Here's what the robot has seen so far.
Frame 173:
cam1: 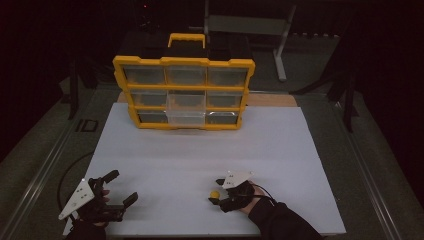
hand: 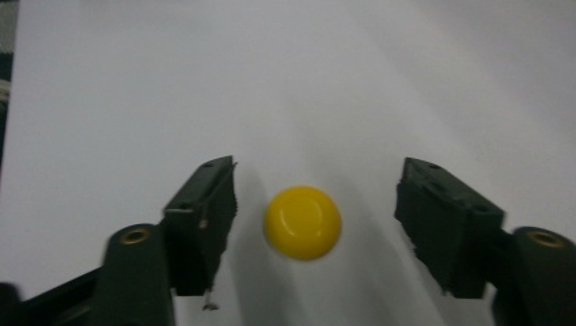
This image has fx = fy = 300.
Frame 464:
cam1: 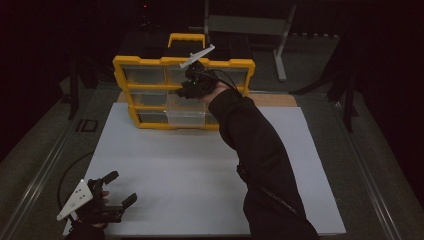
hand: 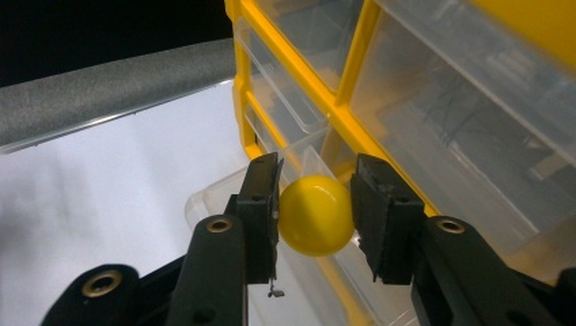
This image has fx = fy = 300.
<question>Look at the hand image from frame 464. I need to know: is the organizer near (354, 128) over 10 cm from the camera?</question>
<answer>Yes.</answer>
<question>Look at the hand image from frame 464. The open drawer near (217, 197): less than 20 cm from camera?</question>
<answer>Yes.</answer>
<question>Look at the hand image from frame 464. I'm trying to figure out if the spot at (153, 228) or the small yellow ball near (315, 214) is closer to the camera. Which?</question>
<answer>small yellow ball near (315, 214)</answer>
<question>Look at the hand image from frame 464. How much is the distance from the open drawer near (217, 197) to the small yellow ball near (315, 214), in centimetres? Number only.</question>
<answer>8</answer>
